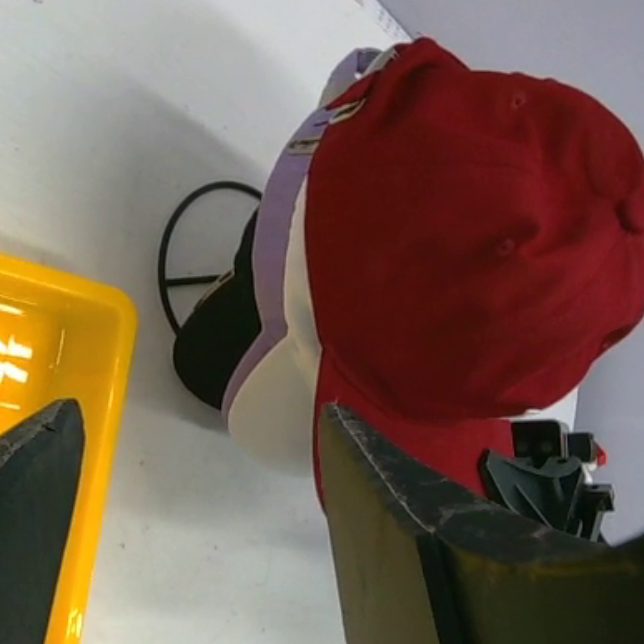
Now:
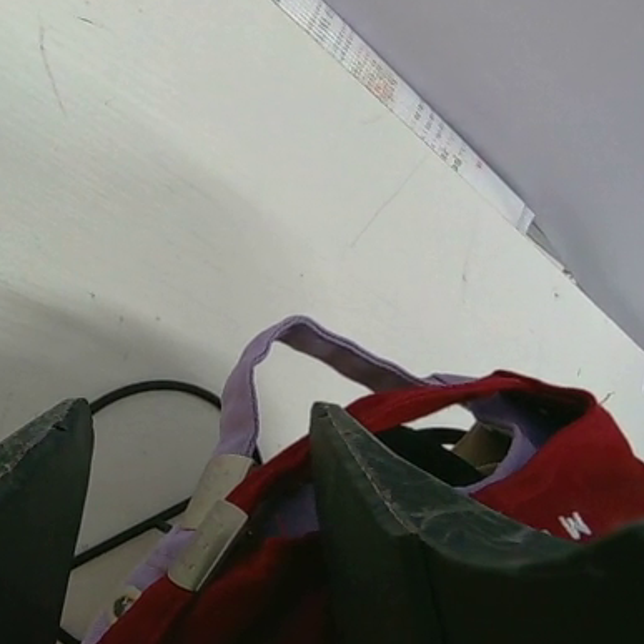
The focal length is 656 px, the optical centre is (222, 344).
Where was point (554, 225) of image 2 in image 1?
hidden
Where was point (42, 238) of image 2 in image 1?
[154, 63]
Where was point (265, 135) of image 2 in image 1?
[282, 15]
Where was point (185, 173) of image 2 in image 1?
[235, 34]
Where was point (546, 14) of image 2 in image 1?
out of view
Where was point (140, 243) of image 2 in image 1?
[211, 76]
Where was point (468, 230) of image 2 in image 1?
hidden
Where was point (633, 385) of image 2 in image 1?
hidden
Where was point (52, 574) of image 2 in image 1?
on the gripper
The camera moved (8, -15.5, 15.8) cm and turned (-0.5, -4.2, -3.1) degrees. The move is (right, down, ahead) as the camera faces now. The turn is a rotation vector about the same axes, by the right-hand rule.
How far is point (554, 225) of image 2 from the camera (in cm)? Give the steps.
In image 1: hidden, so can't triangulate
Estimated depth ≈ 55.7 cm
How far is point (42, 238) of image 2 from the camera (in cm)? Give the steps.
In image 1: (154, 63)
Lens distortion: small
With the camera's turn undone = (154, 63) rotated by (0.5, 4.2, 3.1) degrees = (218, 55)
Shift in y = 55 - 238 = -183 px
Pixels from centre = 55 - 344 = -289 px
Depth = (focal length · move down - pixels from centre · move ahead) / shift = (656 · (-15.5) - (-289) · 15.8) / (-183) = (-10168 - (-4566.2)) / (-183) = -5601.8 / (-183) = 30.6 cm
